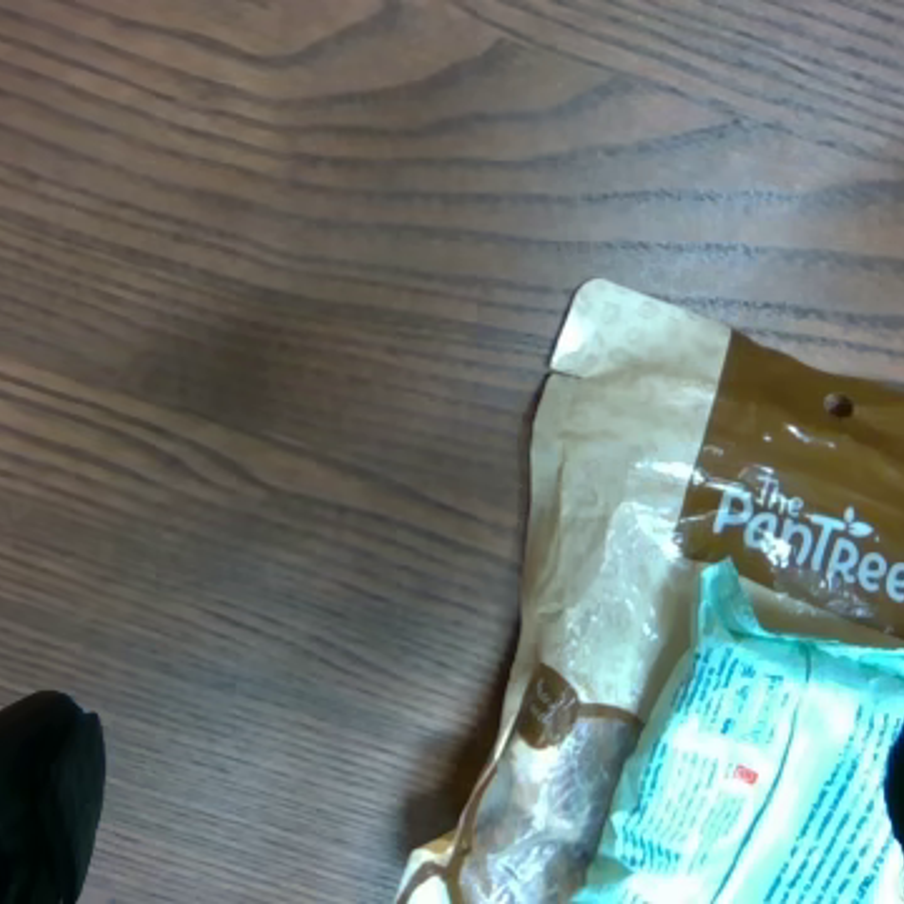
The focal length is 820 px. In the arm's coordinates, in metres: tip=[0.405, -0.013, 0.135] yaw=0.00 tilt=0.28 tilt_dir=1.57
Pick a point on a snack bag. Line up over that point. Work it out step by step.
Snack bag: at (747, 819)
Where the gripper would land: (476, 487)
Offset right in the image ≈ 0.066 m
Offset up in the image ≈ -0.071 m
Image right, in the arm's axes = (cos(yaw), sin(yaw)) = (cos(0.00), sin(0.00)) = (1.000, 0.000)
Image up, in the arm's axes = (-sin(yaw), cos(yaw)) = (0.000, 1.000)
Move = offset right × image right + offset up × image up = 0.066 × (1.000, 0.000) + (-0.071) × (0.000, 1.000) = (0.066, -0.071) m
Target = tip + move = (0.405, -0.013) + (0.066, -0.071) = (0.471, -0.084) m
Distance to move = √(0.066² + (-0.071)²) = 0.097 m
Lined up before moving (within 0.02 m)? 0.097 ≥ 0.02, so no
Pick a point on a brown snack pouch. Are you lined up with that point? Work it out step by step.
Brown snack pouch: at (892, 518)
Where the gripper would land: (476, 487)
Offset right in the image ≈ 0.107 m
Offset up in the image ≈ -0.001 m
Image right, in the arm's axes = (cos(yaw), sin(yaw)) = (cos(0.00), sin(0.00)) = (1.000, 0.000)
Image up, in the arm's axes = (-sin(yaw), cos(yaw)) = (0.000, 1.000)
Move = offset right × image right + offset up × image up = 0.107 × (1.000, 0.000) + (-0.001) × (0.000, 1.000) = (0.107, -0.001) m
Target = tip + move = (0.405, -0.013) + (0.107, -0.001) = (0.512, -0.014) m
Distance to move = √(0.107² + (-0.001)²) = 0.107 m
Lined up (within 0.02 m)? 0.107 ≥ 0.02, so no
